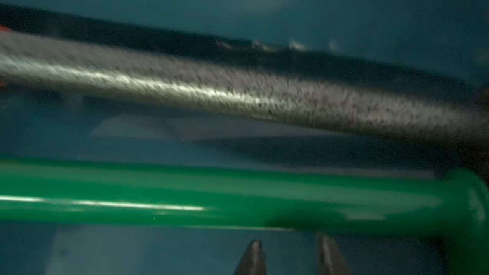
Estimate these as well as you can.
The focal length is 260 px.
From the wrist camera's point of view, how high or low is the speckled grey shaft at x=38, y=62 relative to the gripper's aim? No need to be exact.

Up by 56 mm.

Give the depth of the speckled grey shaft relative to the camera. No need to be exact.

108 mm.

The gripper needs to line up with the speckled grey shaft; what side-to-side move does that take? No need to be exact.

Left by 104 mm.

